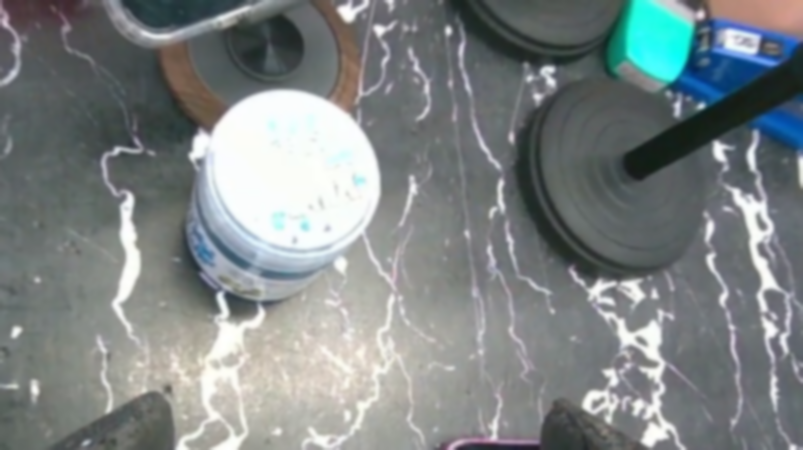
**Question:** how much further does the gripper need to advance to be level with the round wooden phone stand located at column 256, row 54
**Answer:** 0.22 m

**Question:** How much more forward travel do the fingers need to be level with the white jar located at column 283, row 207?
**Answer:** 0.11 m

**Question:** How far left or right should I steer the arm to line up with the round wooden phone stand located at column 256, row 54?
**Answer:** left 0.05 m

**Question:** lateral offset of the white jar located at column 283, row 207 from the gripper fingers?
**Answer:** left 0.03 m

